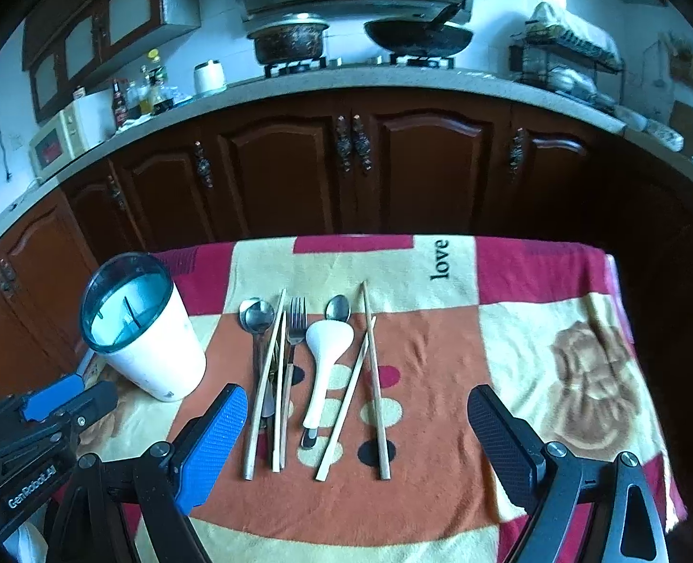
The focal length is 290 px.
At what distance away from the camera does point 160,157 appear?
2.269 feet

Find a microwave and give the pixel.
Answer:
(59, 140)

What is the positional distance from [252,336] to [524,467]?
1.092ft

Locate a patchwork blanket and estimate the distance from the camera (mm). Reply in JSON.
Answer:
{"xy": [445, 351], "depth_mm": 303}

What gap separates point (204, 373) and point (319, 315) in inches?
6.32

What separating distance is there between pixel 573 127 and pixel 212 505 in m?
1.016

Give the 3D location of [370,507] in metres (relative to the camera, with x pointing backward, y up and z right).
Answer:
(-0.187, -0.185, 0.019)

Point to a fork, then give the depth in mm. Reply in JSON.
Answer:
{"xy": [297, 325], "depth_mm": 349}

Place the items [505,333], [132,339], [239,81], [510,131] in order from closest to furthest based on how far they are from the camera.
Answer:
1. [132,339]
2. [505,333]
3. [510,131]
4. [239,81]

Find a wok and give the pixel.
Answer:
(417,36)

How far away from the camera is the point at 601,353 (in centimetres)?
26.1

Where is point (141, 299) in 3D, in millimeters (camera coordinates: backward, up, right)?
(-278, -14, -238)

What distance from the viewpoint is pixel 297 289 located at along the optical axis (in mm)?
382

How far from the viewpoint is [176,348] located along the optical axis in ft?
0.830

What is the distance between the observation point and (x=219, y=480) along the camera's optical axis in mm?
208

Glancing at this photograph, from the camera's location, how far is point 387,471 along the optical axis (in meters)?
0.207

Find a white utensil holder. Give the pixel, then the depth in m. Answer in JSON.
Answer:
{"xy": [149, 346], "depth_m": 0.218}

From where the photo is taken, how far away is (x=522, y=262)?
350mm

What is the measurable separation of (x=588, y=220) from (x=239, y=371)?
39.86 inches

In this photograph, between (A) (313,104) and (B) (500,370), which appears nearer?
(B) (500,370)

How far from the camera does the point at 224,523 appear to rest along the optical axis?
17.4cm

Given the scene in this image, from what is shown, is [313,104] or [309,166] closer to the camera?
[313,104]

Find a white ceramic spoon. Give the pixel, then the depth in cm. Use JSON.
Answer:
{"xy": [327, 351], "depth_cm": 31.4}
